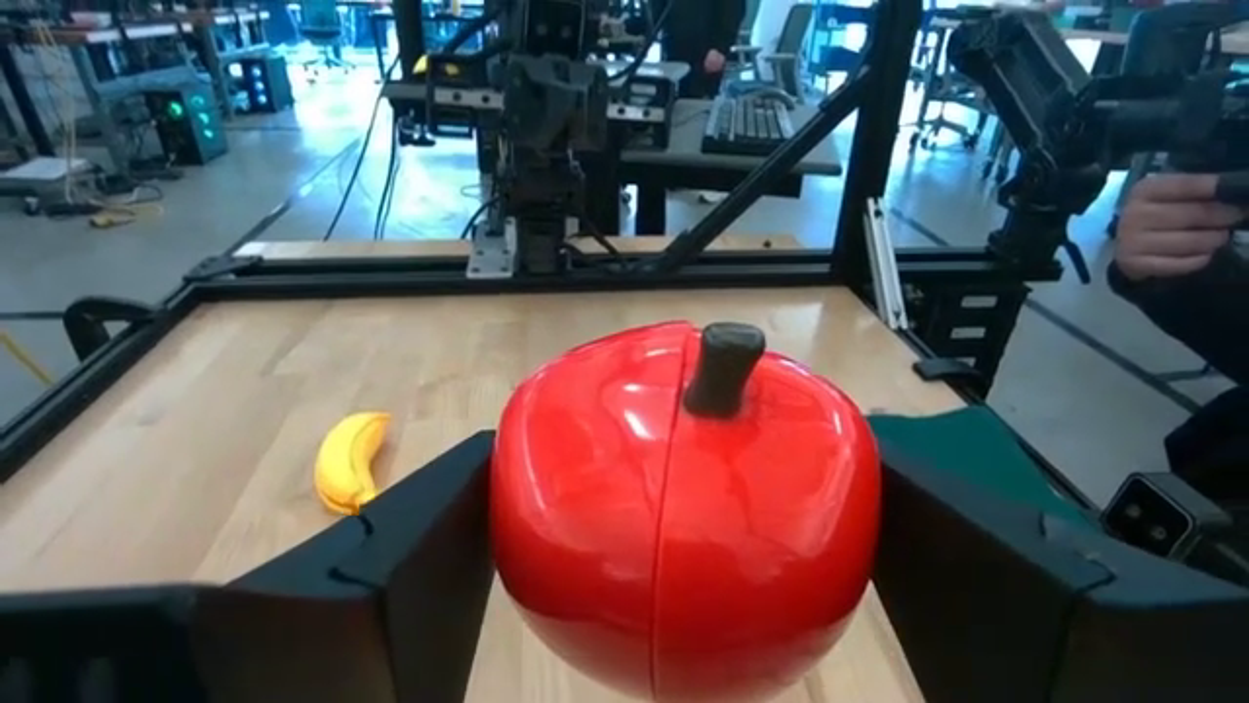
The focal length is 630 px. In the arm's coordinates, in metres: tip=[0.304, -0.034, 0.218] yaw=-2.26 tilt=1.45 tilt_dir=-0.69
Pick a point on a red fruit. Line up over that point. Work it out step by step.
Red fruit: pixel (687, 467)
Where the gripper would land: (688, 467)
Offset right in the picture: about -0.003 m
Offset up in the picture: about -0.027 m
Picture right, in the arm's axes = (cos(yaw), sin(yaw)) = (cos(-2.26), sin(-2.26)) = (-0.636, -0.772)
Picture up, in the arm's axes = (-sin(yaw), cos(yaw)) = (0.772, -0.636)
Move = offset right * picture right + offset up * picture up = -0.003 * (-0.636, -0.772) + (-0.027) * (0.772, -0.636) = (-0.019, 0.019) m
Goal = tip + move = (0.304, -0.034) + (-0.019, 0.019) = (0.285, -0.015) m
Length of the move = sqrt((-0.019)^2 + 0.019^2) = 0.027 m
Lined up before moving (within 0.02 m)? 0.027 >= 0.02, so no
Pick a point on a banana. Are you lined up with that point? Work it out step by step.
Banana: pixel (354, 440)
Where the gripper would land: (688, 467)
Offset right in the picture: about -0.193 m
Offset up in the picture: about 0.266 m
Picture right, in the arm's axes = (cos(yaw), sin(yaw)) = (cos(-2.26), sin(-2.26)) = (-0.636, -0.772)
Picture up, in the arm's axes = (-sin(yaw), cos(yaw)) = (0.772, -0.636)
Move = offset right * picture right + offset up * picture up = -0.193 * (-0.636, -0.772) + 0.266 * (0.772, -0.636) = (0.328, -0.020) m
Goal = tip + move = (0.304, -0.034) + (0.328, -0.020) = (0.632, -0.054) m
Length of the move = sqrt(0.328^2 + (-0.020)^2) = 0.329 m
Lined up (within 0.02 m)? 0.329 >= 0.02, so no
